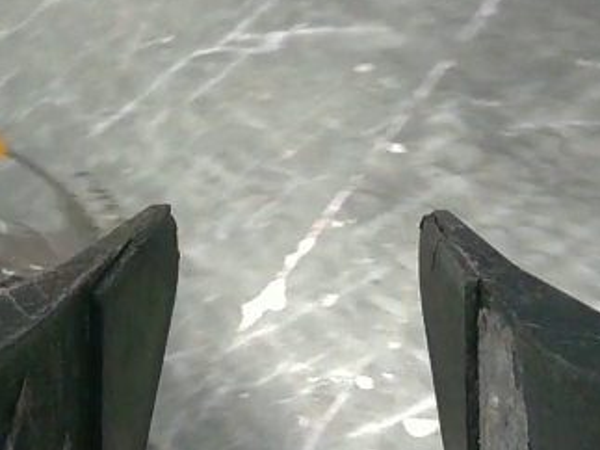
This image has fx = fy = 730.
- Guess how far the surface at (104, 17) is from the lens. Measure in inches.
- 22.4 in
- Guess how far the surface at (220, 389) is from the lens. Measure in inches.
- 19.2 in
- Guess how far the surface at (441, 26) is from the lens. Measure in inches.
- 17.5 in
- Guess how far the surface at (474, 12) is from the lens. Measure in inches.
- 17.2 in
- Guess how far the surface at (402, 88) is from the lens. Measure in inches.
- 17.8 in
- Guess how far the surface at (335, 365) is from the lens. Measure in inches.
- 17.9 in
